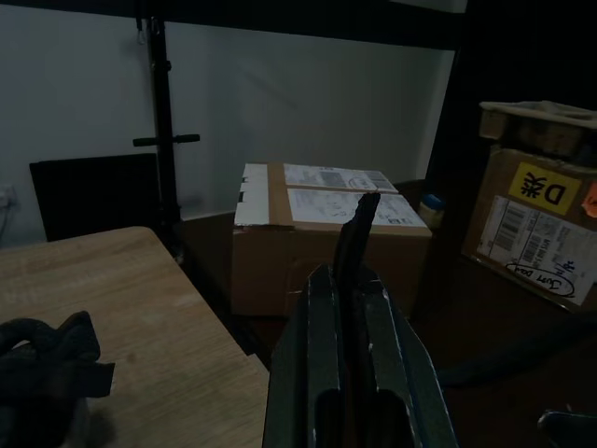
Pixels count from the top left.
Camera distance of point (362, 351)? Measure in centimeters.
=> 7.5 cm.
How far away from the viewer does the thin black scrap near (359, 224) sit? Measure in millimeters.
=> 90 mm.
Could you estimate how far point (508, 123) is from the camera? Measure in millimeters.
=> 537 mm.
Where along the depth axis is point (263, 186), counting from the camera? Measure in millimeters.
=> 482 mm.
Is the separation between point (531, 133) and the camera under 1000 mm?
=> Yes.
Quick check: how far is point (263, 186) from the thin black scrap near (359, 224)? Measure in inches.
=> 15.7 in.
